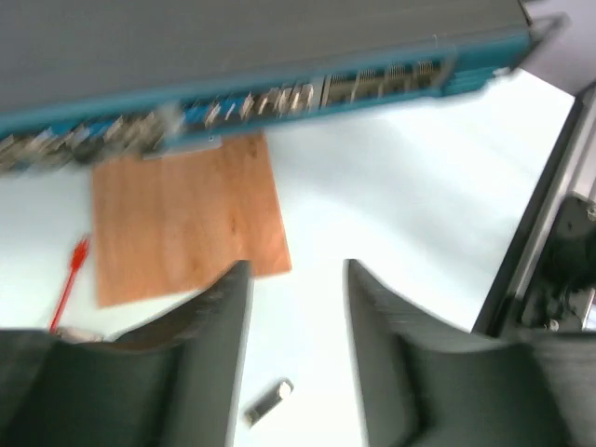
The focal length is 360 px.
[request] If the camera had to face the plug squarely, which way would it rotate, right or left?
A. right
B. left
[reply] B. left
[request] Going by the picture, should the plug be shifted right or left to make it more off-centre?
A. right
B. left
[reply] B. left
